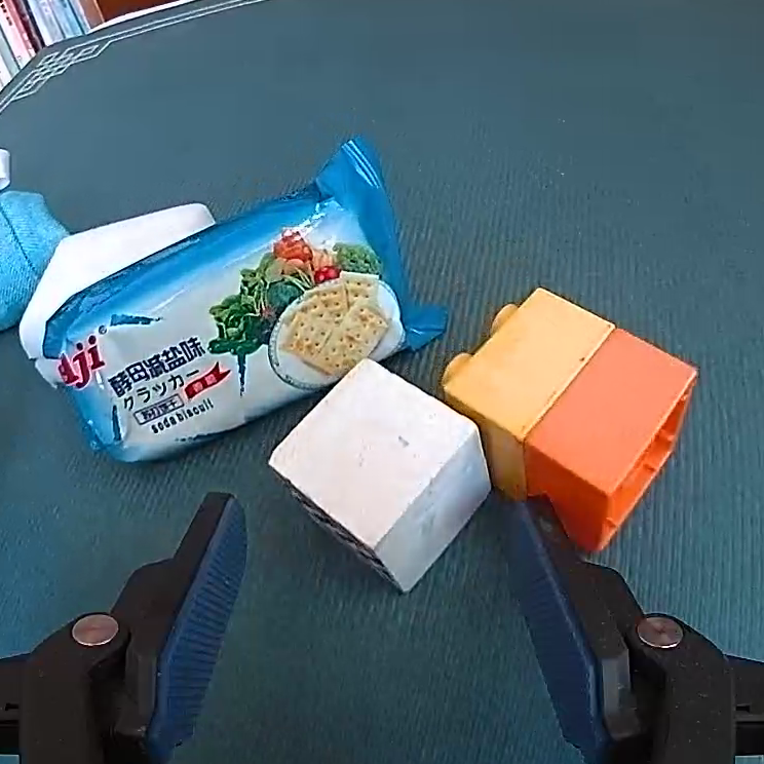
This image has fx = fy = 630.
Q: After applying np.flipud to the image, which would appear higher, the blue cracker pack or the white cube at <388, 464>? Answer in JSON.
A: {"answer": "the white cube"}
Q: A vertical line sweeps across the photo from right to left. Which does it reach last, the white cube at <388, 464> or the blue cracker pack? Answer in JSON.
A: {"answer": "the blue cracker pack"}
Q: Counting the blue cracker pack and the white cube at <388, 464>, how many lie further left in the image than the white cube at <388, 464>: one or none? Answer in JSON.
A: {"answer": "one"}
